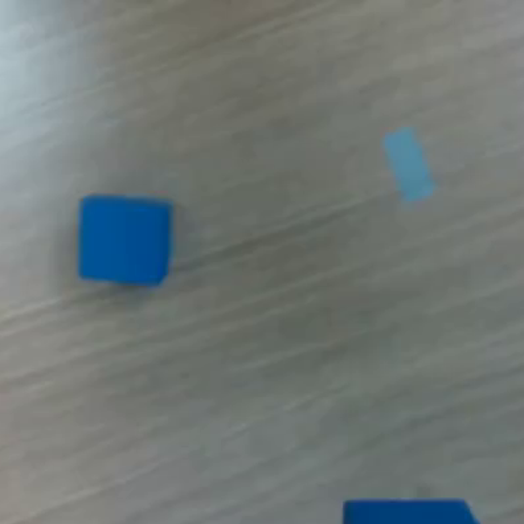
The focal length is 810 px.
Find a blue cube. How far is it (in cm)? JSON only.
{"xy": [125, 232], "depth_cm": 24.8}
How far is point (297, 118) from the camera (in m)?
0.264
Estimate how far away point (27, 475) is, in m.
0.297
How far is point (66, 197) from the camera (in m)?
0.271
